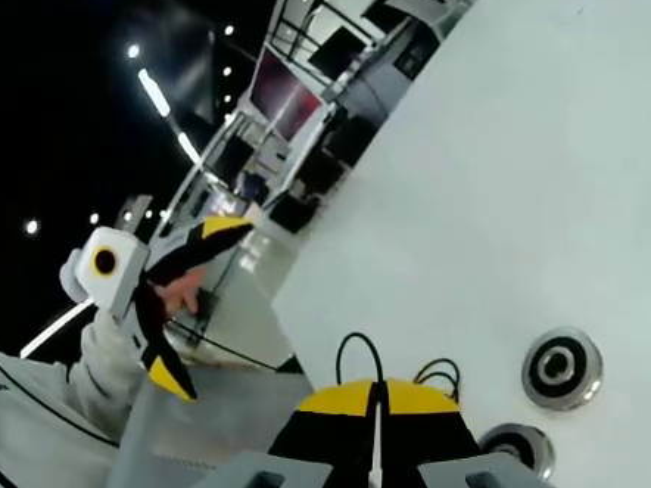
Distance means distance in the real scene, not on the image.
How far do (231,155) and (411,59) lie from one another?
2462 millimetres

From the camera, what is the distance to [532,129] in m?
0.232

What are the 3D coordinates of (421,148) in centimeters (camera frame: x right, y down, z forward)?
(13.8, -14.0, 42.2)

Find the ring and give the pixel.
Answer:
(358, 348)

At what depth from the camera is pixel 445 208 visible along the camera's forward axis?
0.296 m

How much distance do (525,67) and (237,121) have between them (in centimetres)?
532.2

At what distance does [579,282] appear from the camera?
135 mm

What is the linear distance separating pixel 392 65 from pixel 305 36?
9.525ft

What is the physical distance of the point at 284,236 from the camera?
414.2cm

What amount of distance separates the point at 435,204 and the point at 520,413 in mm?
235

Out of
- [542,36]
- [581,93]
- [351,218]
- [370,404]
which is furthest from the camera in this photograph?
[351,218]

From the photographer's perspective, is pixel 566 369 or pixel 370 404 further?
pixel 566 369

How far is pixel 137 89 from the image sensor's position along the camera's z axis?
2801mm

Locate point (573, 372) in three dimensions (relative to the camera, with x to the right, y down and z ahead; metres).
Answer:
(0.109, 0.062, 0.099)

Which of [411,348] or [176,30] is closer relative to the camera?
[411,348]

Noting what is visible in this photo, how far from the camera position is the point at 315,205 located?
408.0cm

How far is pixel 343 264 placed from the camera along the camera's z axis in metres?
0.430

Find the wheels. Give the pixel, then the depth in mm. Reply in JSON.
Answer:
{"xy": [560, 369], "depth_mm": 106}

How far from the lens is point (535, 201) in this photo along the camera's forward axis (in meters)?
0.194
